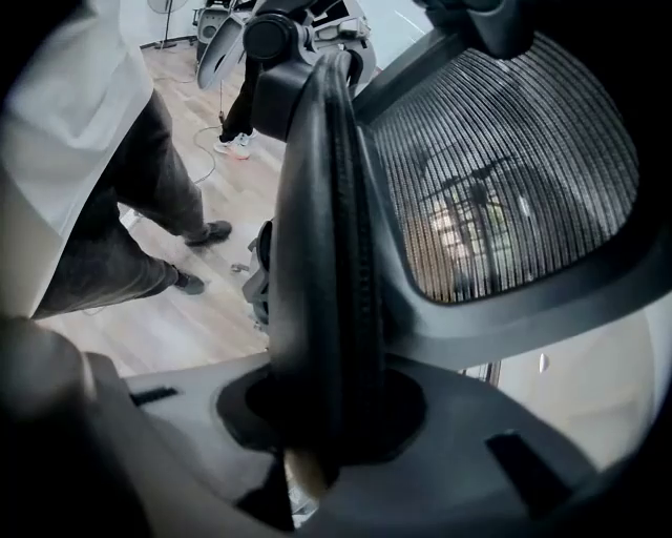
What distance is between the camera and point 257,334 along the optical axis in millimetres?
932

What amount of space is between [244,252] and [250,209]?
32.6 cm

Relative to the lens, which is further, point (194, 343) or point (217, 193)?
point (217, 193)

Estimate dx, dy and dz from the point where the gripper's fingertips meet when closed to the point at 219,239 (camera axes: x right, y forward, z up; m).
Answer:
(-0.697, 0.802, 0.239)

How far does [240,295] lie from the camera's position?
3.025 ft

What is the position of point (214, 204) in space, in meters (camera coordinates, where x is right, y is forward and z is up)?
(-0.777, 0.910, 0.435)

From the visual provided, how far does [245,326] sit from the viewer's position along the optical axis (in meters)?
0.899

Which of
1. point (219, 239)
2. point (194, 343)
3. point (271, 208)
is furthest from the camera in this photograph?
point (271, 208)

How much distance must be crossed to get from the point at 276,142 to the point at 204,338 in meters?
1.711

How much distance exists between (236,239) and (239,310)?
18.40 inches

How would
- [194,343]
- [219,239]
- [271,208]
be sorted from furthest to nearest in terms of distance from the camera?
1. [271,208]
2. [219,239]
3. [194,343]

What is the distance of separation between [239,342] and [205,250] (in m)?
0.612

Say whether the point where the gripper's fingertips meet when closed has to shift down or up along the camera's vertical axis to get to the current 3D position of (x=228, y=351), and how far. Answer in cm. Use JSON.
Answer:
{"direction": "down", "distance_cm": 46.0}

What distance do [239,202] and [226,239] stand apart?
29.4 centimetres

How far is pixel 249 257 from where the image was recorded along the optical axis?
99.3 centimetres

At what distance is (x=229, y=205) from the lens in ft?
3.153

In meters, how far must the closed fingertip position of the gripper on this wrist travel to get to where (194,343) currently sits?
1.053

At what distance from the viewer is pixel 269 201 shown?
112.7 cm

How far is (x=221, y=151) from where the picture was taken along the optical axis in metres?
0.950

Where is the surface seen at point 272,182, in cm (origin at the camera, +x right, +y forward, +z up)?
(-45.3, 116.5, 69.8)

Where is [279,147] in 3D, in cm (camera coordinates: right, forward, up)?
(-45.3, 125.1, 113.4)

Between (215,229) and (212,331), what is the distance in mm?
614

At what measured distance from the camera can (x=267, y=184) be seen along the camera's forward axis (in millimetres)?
1139

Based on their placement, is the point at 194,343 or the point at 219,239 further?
the point at 219,239

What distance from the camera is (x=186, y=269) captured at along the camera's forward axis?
0.770m
